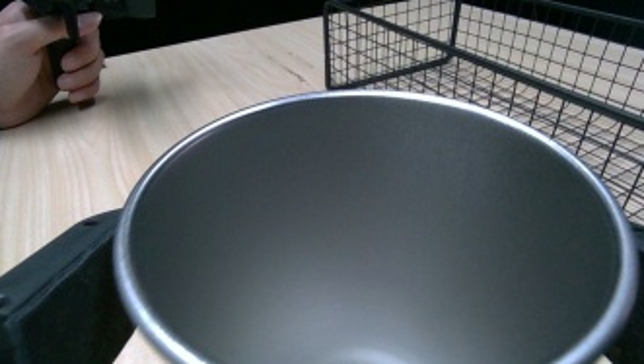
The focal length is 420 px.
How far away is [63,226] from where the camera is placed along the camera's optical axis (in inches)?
9.53

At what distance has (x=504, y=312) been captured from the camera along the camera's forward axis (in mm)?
101

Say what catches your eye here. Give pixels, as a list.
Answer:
- basket (582, 63)

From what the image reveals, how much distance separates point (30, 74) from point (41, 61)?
0.019 meters

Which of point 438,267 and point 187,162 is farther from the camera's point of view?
point 438,267

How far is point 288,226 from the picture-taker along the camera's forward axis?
0.119 m

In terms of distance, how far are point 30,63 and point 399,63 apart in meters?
0.324

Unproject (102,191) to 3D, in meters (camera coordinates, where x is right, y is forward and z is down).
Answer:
(-0.144, 0.271, 0.006)

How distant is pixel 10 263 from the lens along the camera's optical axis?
0.219 metres

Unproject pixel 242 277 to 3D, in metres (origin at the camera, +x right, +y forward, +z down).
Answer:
(-0.021, 0.112, 0.026)

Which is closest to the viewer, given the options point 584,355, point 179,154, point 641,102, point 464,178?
point 584,355

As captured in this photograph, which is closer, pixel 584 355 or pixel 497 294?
pixel 584 355

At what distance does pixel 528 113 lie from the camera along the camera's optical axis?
0.335 meters

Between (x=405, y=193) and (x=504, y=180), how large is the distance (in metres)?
0.027

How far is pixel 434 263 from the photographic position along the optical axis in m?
0.119

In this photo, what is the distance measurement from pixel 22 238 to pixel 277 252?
0.197 meters

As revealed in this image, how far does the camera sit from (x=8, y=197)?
0.268 m

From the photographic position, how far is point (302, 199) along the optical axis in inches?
4.66
